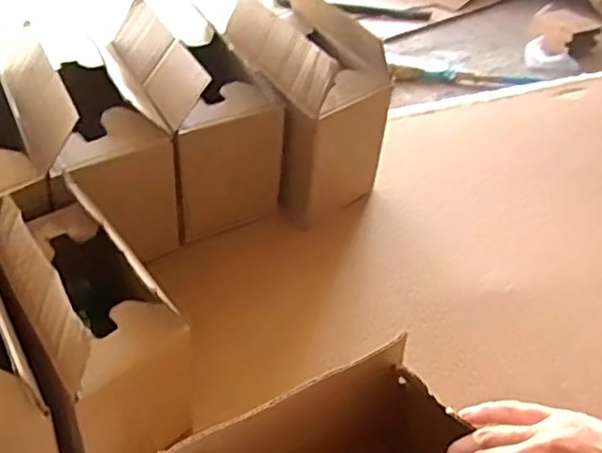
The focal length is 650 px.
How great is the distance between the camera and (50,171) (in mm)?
601

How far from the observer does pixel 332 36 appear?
84.7cm

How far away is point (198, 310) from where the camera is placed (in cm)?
75.3

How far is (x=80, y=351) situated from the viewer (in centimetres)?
43.9

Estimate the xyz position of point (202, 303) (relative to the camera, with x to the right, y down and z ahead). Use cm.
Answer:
(-11.5, 8.9, 75.3)

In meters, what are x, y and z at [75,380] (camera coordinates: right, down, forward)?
(-0.157, 0.107, 0.448)

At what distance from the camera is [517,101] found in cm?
110.6

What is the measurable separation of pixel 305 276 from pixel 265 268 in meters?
0.050

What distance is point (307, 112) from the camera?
722mm

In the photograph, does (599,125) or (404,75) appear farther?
(404,75)

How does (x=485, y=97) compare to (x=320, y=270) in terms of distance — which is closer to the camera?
(x=320, y=270)

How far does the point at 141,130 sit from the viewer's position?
0.654 m

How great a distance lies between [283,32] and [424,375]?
0.407 metres

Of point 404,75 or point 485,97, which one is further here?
point 404,75

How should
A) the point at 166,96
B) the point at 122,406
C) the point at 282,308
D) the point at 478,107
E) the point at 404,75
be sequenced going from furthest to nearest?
the point at 404,75, the point at 478,107, the point at 282,308, the point at 166,96, the point at 122,406

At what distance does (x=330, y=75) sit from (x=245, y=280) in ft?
0.838

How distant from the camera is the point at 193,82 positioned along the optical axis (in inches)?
26.57

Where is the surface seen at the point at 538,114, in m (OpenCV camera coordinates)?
(0.399, -0.188, 1.111)

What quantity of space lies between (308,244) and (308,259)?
0.059ft

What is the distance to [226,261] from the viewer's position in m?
0.762

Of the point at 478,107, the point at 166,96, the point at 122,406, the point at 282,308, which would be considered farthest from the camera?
the point at 478,107

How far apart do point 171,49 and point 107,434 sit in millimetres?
406
